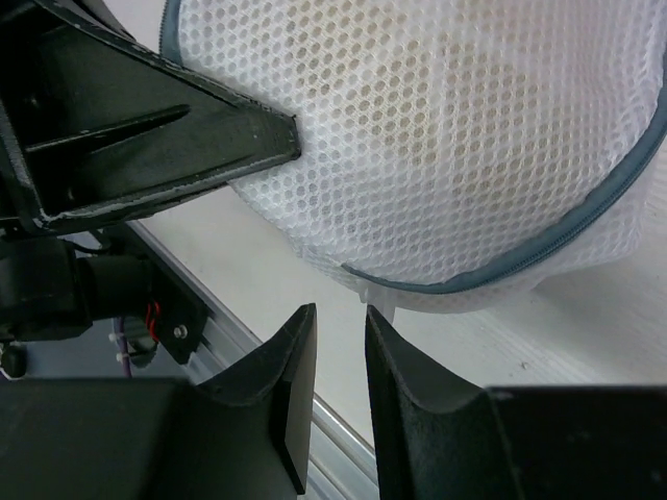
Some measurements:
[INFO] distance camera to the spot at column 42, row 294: 32 cm.
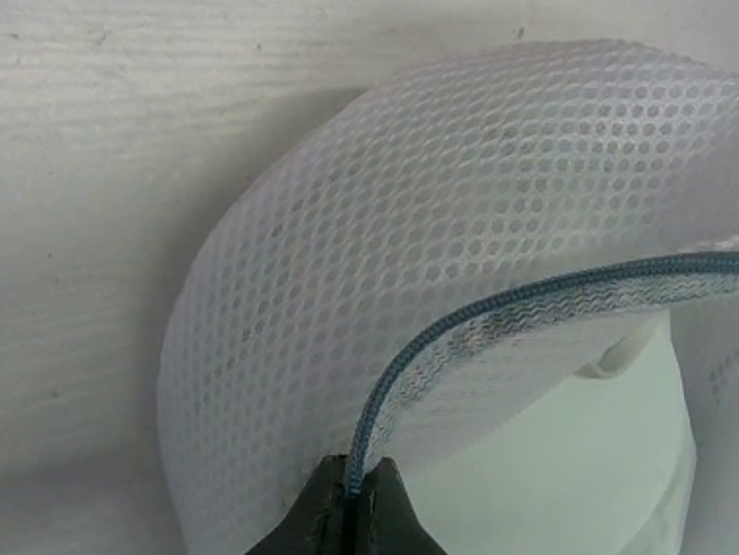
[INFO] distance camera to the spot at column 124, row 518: 19 cm.
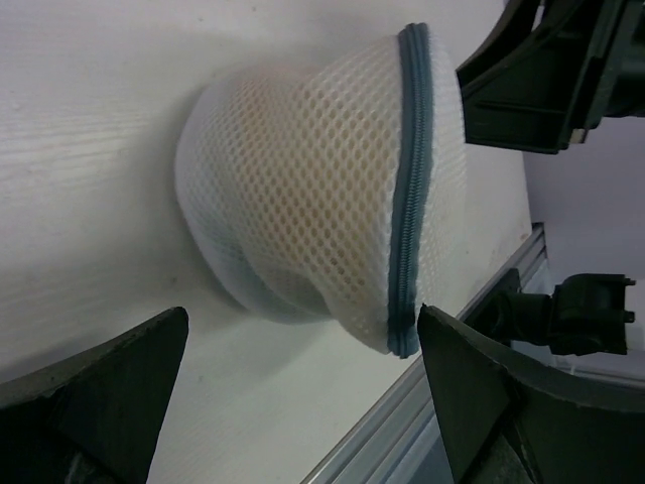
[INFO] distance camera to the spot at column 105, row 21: 18 cm.
